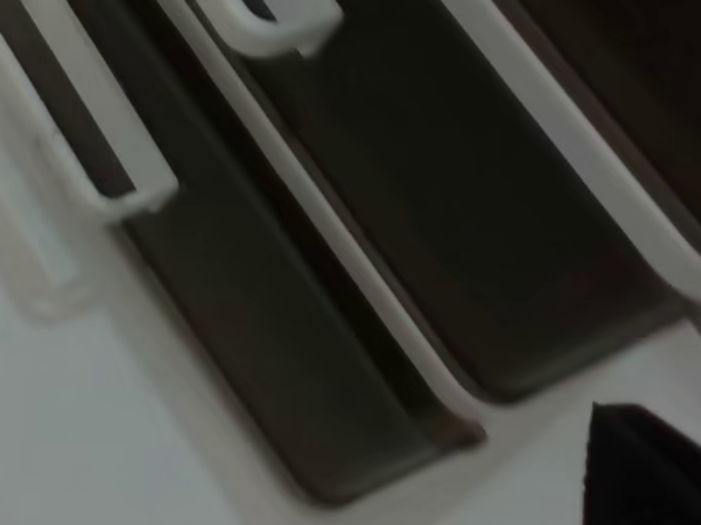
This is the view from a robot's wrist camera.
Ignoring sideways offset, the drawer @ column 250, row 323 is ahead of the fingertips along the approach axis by 217 mm.
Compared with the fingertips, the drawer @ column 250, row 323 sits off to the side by 2 mm to the left.
